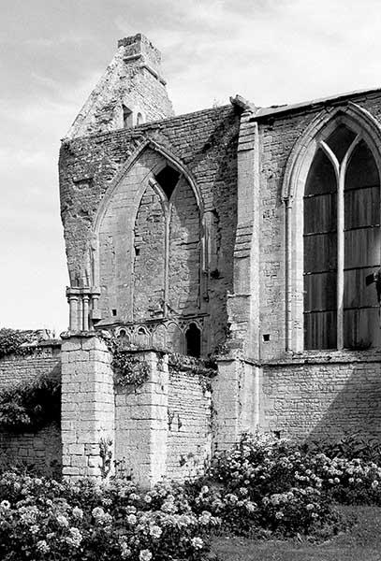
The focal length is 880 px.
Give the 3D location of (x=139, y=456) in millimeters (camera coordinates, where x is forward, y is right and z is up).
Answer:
(13898, -817, -2800)

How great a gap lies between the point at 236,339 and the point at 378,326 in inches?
117

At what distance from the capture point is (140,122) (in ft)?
79.6

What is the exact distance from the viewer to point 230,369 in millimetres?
17609

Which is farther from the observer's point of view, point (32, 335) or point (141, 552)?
point (32, 335)

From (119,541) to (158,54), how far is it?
19507 mm

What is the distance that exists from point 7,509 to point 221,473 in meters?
6.84

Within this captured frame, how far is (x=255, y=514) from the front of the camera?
37.5ft

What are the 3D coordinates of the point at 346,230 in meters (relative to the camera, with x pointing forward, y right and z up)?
(18.84, 3.36, 1.08)

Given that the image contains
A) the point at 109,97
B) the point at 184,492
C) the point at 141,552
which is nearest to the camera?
the point at 141,552

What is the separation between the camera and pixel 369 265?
18578 millimetres

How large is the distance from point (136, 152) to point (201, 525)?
46.4 ft

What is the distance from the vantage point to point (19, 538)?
8.38 m

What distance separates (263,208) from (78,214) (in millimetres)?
5296

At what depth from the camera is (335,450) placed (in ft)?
54.9

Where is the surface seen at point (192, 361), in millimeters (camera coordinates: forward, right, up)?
(16906, 36, -1563)

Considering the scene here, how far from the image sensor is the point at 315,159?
1938 cm

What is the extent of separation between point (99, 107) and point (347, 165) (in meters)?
7.84

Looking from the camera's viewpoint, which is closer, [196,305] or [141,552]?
[141,552]

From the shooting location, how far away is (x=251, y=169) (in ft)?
63.9

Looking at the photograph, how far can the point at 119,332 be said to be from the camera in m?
21.1

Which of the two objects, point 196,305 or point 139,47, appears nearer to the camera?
point 196,305

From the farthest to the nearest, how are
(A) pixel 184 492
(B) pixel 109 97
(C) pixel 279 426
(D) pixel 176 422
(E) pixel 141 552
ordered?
(B) pixel 109 97
(C) pixel 279 426
(D) pixel 176 422
(A) pixel 184 492
(E) pixel 141 552
